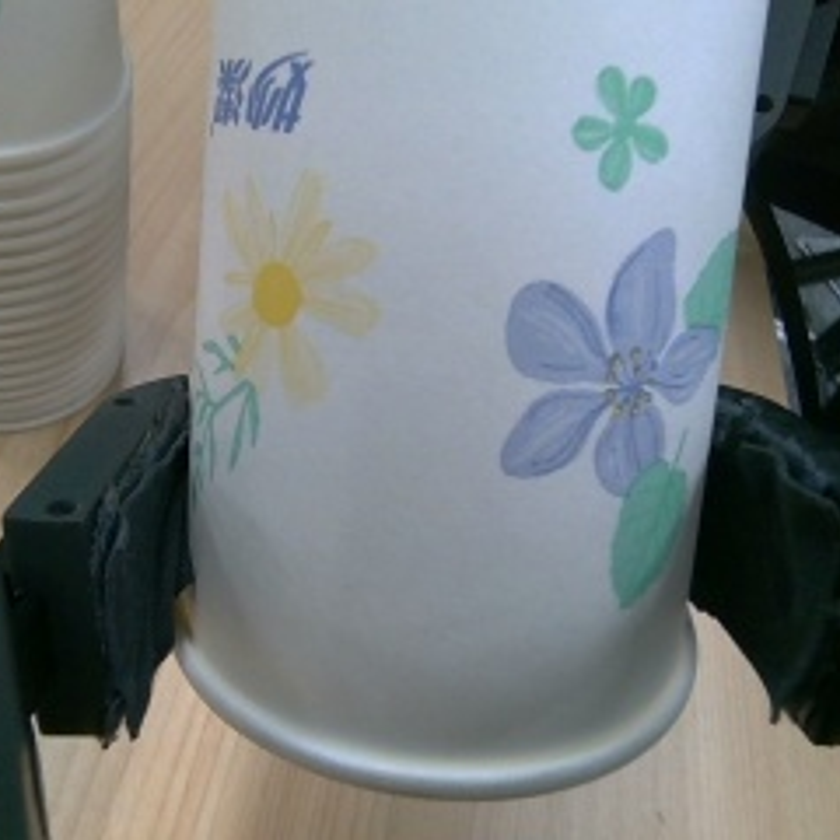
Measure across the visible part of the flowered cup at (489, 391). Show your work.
Physical span ≈ 5.5 cm
Edge pixels: (193, 375), (710, 404)
Span in the image = √((710 - 193)² + (404 - 375)²) = 518 px
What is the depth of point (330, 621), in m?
0.076
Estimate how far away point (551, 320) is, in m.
0.068
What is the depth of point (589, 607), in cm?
7.6
